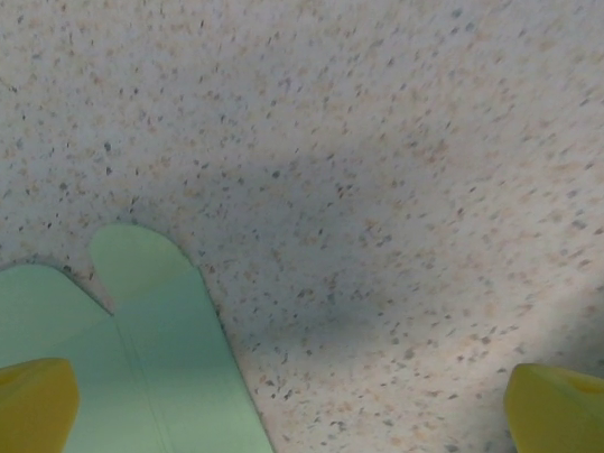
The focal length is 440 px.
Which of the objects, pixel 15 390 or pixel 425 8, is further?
pixel 425 8

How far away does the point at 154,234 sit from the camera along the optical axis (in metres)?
0.182

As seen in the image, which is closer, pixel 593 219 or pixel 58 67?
pixel 593 219

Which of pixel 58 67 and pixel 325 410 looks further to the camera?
pixel 58 67

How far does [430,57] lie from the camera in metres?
0.194

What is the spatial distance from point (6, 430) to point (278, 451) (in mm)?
112

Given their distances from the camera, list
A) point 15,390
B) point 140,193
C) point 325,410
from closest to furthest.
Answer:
1. point 15,390
2. point 325,410
3. point 140,193

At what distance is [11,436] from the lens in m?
0.072

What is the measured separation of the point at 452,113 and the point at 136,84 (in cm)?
14.5

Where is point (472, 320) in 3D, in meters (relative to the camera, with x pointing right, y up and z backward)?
(0.065, -0.036, -0.169)

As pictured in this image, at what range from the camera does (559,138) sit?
0.182 m

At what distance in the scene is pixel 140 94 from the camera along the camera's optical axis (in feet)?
0.659

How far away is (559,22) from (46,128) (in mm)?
238

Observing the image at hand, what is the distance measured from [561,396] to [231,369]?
0.397 ft

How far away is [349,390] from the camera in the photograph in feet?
0.545

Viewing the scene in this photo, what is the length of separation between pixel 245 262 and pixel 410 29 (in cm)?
12.8

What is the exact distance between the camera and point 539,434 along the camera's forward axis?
8.4 centimetres

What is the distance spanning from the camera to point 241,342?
17.3cm

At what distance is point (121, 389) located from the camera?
171 mm

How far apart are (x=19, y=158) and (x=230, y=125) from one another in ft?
0.334

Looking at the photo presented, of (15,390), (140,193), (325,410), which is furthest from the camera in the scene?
(140,193)

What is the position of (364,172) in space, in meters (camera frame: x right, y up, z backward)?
(0.026, 0.023, -0.185)

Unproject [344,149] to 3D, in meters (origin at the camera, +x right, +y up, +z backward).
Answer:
(0.018, 0.033, -0.188)
